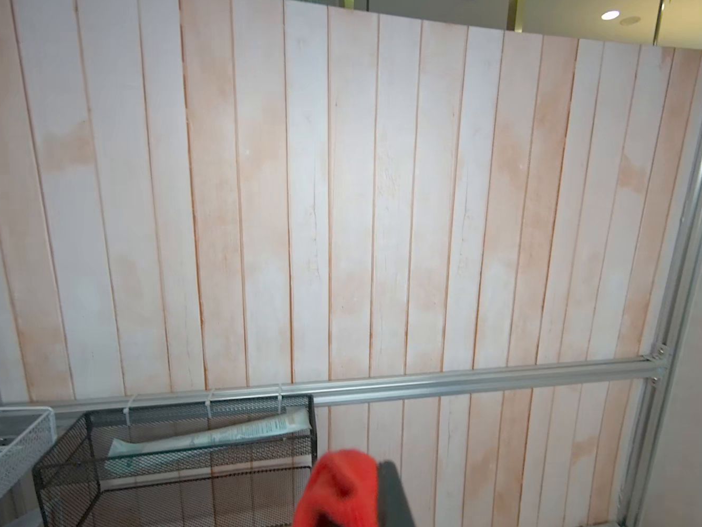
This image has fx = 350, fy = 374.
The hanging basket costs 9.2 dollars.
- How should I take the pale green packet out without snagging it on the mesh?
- Grip it gently and lift it upward
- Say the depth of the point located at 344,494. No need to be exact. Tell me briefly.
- Estimated at 79 mm.
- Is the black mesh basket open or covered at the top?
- The black mesh basket is open at the top.
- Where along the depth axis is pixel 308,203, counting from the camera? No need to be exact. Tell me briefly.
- Roughly 569 mm from the viewpoint.
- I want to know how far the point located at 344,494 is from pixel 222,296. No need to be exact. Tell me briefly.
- Approximately 529 mm.
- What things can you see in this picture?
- Plank-patterned wall, metal rails, mesh baskets, a pale packet, red object
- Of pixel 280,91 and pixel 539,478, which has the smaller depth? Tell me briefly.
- Going with pixel 280,91.
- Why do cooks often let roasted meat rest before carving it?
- Resting helps the meat keep more of its juices when it is cut.
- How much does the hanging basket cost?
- The hanging basket costs 9.2 dollars.
